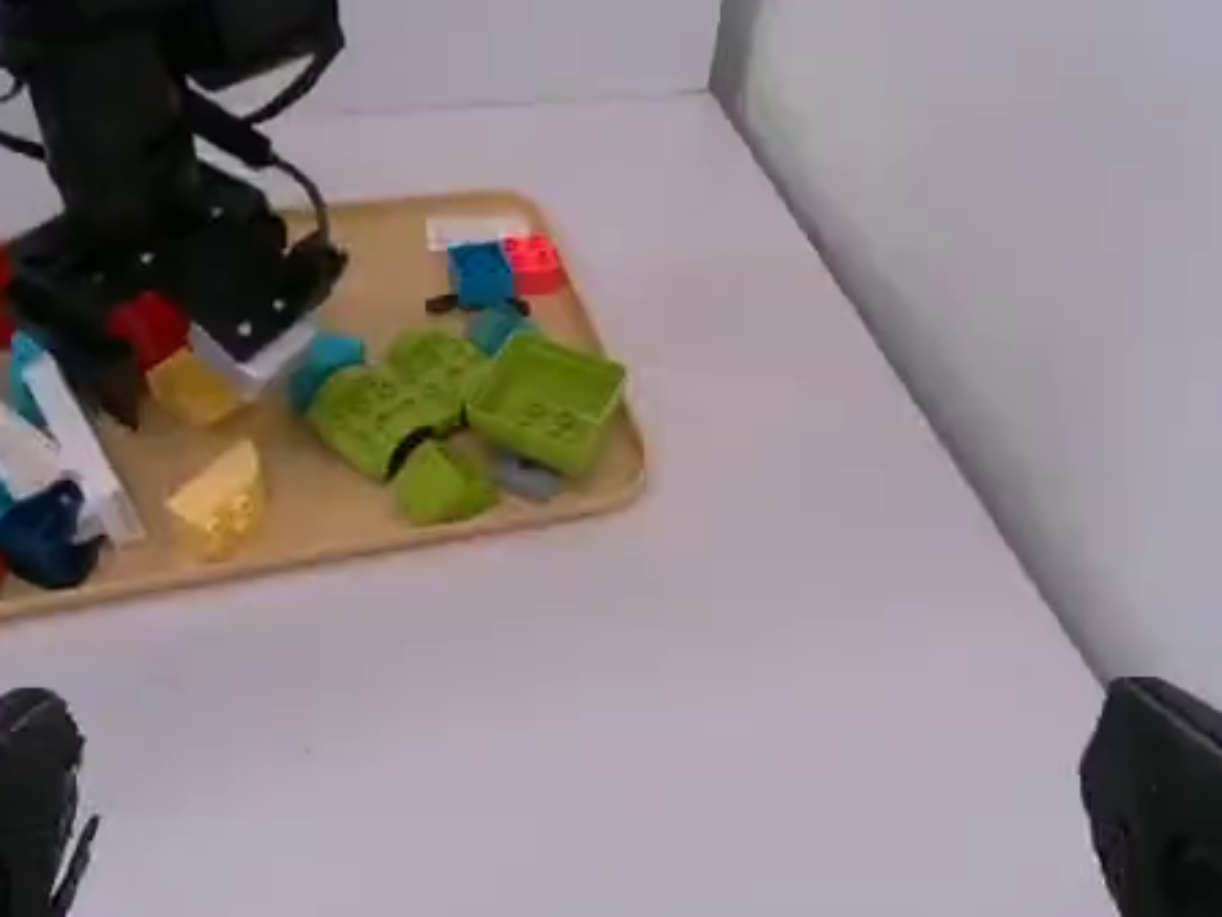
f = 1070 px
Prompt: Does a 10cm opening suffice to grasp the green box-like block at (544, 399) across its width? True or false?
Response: true

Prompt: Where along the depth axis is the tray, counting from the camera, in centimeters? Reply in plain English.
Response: Estimated at 51.2cm.

